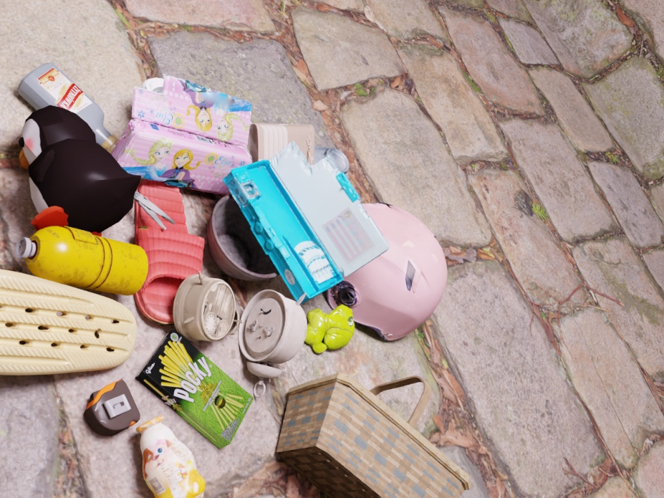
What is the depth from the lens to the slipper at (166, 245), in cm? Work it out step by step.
Edges: (169, 186), (167, 324)
True size across the view ≈ 19.9 cm
Apparent size = sqrt((169 - 167)^2 + (324 - 186)^2) = 138 px
Focal length ≈ 660 px
Depth = focal length * true size / apparent size = 660 * 19.9 / 138 = 95.2 cm
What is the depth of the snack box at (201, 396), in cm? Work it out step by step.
Edges: (153, 352), (238, 426)
True size across the view ≈ 15.0 cm
Apparent size = sqrt((238 - 153)^2 + (426 - 352)^2) = 113 px
Depth = focal length * true size / apparent size = 660 * 15.0 / 113 = 87.6 cm
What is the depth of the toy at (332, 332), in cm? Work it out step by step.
Edges: (306, 328), (354, 328)
True size across the view ≈ 7.7 cm
Apparent size = 354 - 306 = 48 px
Depth = focal length * true size / apparent size = 660 * 7.7 / 48 = 105.9 cm
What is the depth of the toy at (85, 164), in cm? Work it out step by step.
Edges: (24, 123), (120, 220)
True size across the view ≈ 18.1 cm
Apparent size = sqrt((120 - 24)^2 + (220 - 123)^2) = 136 px
Depth = focal length * true size / apparent size = 660 * 18.1 / 136 = 87.8 cm
